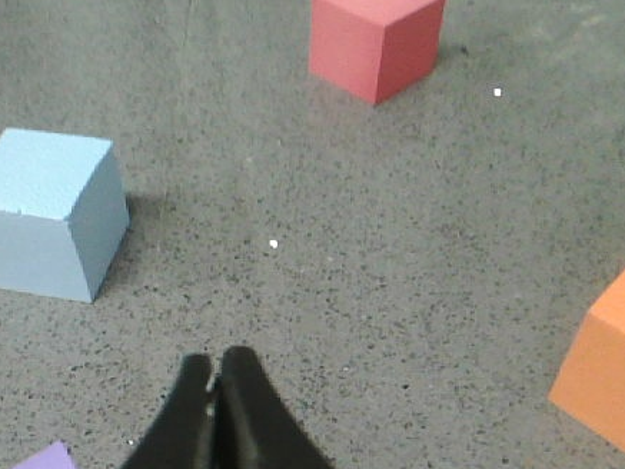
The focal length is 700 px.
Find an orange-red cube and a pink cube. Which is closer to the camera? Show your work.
Orange-red cube: at (618, 382), depth ≈ 27.1 cm
Pink cube: at (376, 20), depth ≈ 43.0 cm
Comparison: 27.1 < 43.0
Closer: orange-red cube
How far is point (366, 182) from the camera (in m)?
0.413
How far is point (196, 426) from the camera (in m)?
0.089
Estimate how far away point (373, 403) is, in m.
0.310
